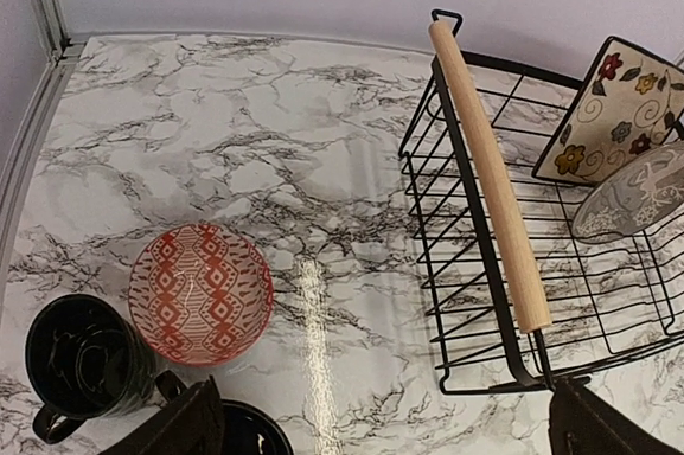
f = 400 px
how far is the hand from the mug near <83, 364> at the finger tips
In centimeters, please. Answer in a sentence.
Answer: The gap between the jaw tips and the mug near <83, 364> is about 30.9 centimetres.
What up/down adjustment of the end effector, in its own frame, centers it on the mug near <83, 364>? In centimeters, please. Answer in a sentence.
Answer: In the tool frame, the vertical correction needed to align with the mug near <83, 364> is 14.4 centimetres down.
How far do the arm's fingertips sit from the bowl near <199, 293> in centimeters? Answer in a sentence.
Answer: The straight-line distance between the gripper tips and the bowl near <199, 293> is 28.5 centimetres.
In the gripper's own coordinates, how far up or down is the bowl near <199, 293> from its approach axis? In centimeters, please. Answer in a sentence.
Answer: In the gripper's frame, the vertical correction needed to align with the bowl near <199, 293> is 12.4 centimetres down.
